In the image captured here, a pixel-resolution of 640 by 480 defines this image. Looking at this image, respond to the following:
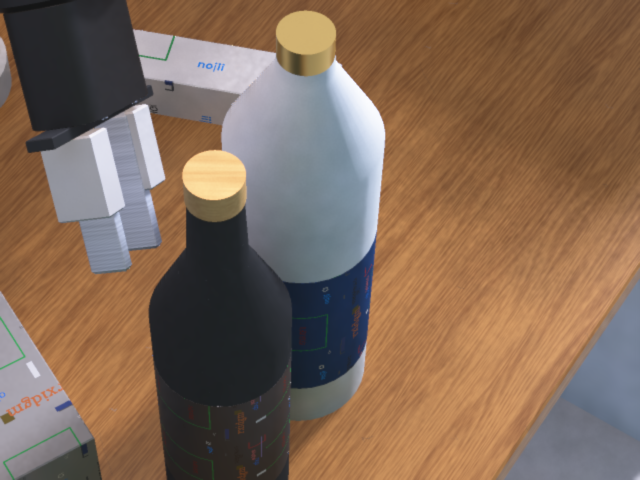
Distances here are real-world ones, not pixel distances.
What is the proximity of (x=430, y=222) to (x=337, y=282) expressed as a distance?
226 mm

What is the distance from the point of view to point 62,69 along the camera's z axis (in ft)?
2.52

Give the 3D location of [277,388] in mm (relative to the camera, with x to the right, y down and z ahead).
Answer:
(-23, 81, 863)

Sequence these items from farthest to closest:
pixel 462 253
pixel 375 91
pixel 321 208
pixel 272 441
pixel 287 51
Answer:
pixel 375 91 > pixel 462 253 > pixel 272 441 > pixel 321 208 > pixel 287 51

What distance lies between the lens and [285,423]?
91.1 cm

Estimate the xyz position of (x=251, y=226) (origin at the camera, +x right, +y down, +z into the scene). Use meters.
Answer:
(-0.037, -0.007, 0.863)

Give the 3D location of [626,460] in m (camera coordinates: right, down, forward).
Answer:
(0.367, 0.264, 1.902)

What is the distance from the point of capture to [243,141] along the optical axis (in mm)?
831

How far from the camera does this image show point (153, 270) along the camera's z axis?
1082 millimetres

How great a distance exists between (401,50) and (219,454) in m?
0.43

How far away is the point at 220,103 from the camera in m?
1.14

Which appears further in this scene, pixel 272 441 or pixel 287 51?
pixel 272 441

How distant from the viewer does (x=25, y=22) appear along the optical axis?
76.6cm

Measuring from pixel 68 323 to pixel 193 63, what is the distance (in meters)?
0.22

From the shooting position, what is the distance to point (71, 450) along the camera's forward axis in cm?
91.9

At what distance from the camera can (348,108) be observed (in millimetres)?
819

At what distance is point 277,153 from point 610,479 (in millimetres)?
1176

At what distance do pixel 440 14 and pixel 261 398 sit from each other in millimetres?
474

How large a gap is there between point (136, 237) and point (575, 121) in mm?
443

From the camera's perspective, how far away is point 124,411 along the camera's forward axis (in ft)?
3.33

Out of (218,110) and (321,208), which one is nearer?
(321,208)

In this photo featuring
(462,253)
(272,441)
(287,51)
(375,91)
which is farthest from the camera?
(375,91)
